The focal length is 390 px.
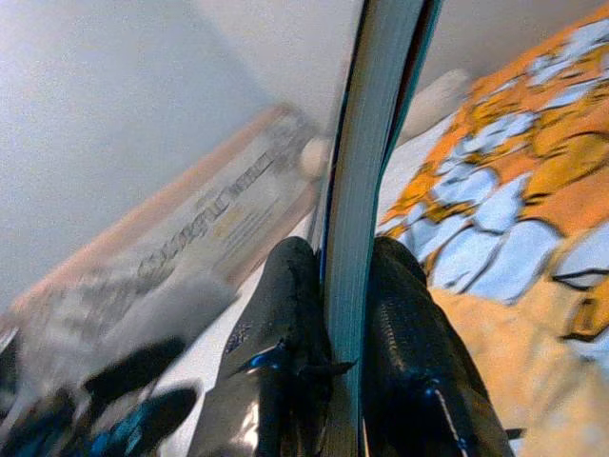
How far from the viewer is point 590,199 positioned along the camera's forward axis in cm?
40.5

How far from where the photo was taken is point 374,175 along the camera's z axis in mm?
67

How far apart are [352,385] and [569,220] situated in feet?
1.400

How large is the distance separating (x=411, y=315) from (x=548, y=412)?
9.55 inches

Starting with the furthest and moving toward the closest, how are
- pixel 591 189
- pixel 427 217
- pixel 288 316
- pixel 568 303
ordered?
pixel 427 217, pixel 591 189, pixel 568 303, pixel 288 316

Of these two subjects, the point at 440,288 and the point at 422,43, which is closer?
the point at 422,43

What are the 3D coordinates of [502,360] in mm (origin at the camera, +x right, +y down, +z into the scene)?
(153, 103, 299)

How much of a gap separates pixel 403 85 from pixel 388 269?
0.034 meters

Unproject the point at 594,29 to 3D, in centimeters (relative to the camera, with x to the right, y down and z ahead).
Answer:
(59.5, -40.5, 80.1)

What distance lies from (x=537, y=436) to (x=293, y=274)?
24.8 centimetres

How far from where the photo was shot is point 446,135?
0.982m

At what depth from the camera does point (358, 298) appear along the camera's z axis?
0.228ft

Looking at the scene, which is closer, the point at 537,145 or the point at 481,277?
the point at 481,277

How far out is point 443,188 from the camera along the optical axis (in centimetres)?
75.3

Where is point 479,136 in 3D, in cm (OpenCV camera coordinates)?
(37.1, -19.2, 82.5)

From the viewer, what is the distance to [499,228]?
48.6 cm

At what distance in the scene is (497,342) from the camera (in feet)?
1.040

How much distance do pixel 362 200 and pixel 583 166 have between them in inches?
20.26

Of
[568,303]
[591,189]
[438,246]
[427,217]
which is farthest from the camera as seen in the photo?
[427,217]

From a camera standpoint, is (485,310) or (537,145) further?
(537,145)

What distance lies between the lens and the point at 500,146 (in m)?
0.704

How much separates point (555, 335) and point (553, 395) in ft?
0.210

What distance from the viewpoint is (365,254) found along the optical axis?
0.070 meters
